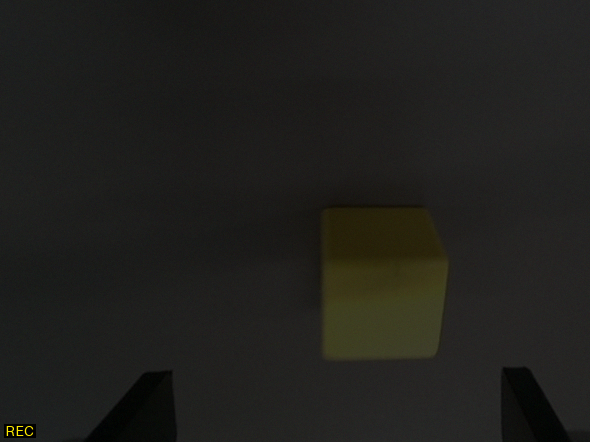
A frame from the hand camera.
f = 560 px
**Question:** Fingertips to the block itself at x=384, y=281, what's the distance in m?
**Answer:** 0.056

